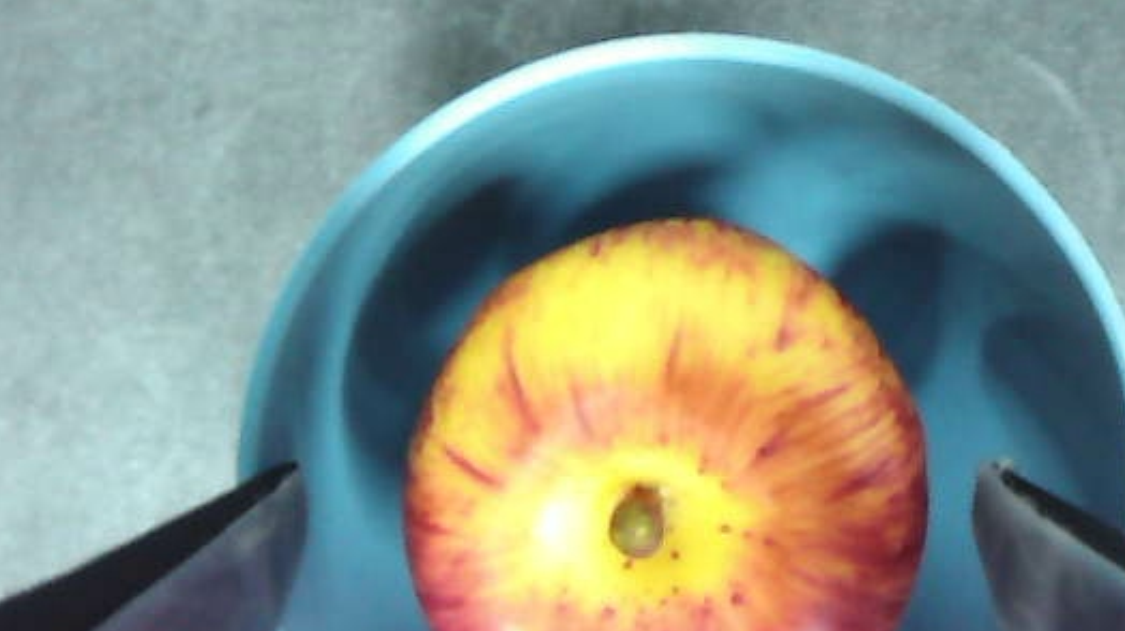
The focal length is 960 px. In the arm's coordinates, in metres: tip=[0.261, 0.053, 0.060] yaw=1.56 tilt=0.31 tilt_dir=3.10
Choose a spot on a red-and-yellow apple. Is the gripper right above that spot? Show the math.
Red-and-yellow apple: at (668, 522)
Where the gripper would land: (651, 488)
Gap right in the image ~ 0.002 m
Gap up in the image ~ -0.002 m
Image right, in the arm's axes = (cos(yaw), sin(yaw)) = (cos(1.56), sin(1.56)) = (0.011, 1.000)
Image up, in the arm's axes = (-sin(yaw), cos(yaw)) = (-1.000, 0.011)
Move = gap right * image right + gap up * image up = 0.002 * (0.011, 1.000) + (-0.002) * (-1.000, 0.011) = (0.002, 0.002) m
New position = tip + move = (0.261, 0.053) + (0.002, 0.002) = (0.263, 0.055) m
Distance to move = sqrt(0.002**2 + 0.002**2) = 0.003 m
Lined up (within 0.02 m)? 0.003 < 0.02, so yes
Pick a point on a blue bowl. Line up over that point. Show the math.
Blue bowl: at (980, 329)
Where the gripper would land: (651, 488)
Gap right in the image ~ 0.053 m
Gap up in the image ~ 0.021 m
Image right, in the arm's axes = (cos(yaw), sin(yaw)) = (cos(1.56), sin(1.56)) = (0.011, 1.000)
Image up, in the arm's axes = (-sin(yaw), cos(yaw)) = (-1.000, 0.011)
Move = gap right * image right + gap up * image up = 0.053 * (0.011, 1.000) + 0.021 * (-1.000, 0.011) = (-0.020, 0.053) m
New position = tip + move = (0.261, 0.053) + (-0.020, 0.053) = (0.241, 0.106) m
Distance to move = sqrt((-0.020)**2 + 0.053**2) = 0.057 m
Lined up already (within 0.02 m)? 0.057 >= 0.02, so no
